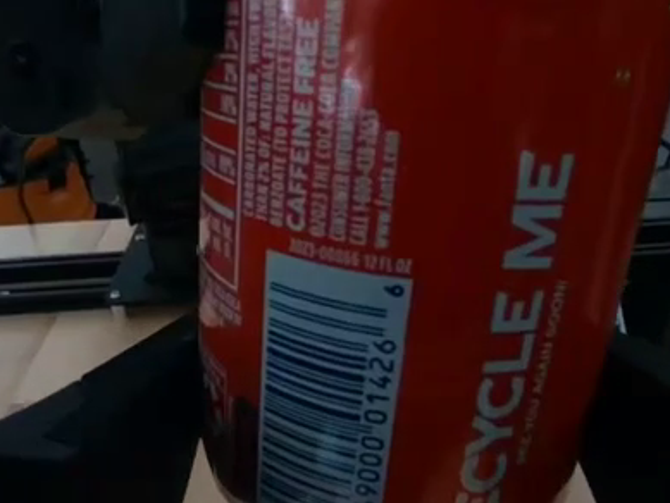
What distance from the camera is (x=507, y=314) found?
68 mm

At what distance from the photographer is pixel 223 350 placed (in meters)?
0.079

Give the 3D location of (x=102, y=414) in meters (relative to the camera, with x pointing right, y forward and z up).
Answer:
(-0.027, 0.065, -0.019)

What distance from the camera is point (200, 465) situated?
37.4cm

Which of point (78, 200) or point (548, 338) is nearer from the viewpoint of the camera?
point (548, 338)

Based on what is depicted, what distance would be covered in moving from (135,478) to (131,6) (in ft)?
0.208

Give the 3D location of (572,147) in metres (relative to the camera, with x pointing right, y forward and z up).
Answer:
(0.027, 0.063, 0.012)

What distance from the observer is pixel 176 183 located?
459mm

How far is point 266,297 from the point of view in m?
0.072

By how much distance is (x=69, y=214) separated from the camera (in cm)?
204.1

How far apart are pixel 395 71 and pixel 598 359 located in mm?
49

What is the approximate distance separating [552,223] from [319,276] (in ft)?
0.092

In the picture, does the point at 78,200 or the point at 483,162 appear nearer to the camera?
the point at 483,162

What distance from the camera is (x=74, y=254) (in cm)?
58.2

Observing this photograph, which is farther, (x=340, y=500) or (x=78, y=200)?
(x=78, y=200)

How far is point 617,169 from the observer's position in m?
0.066

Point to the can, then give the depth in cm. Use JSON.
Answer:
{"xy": [431, 223], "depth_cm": 6.4}
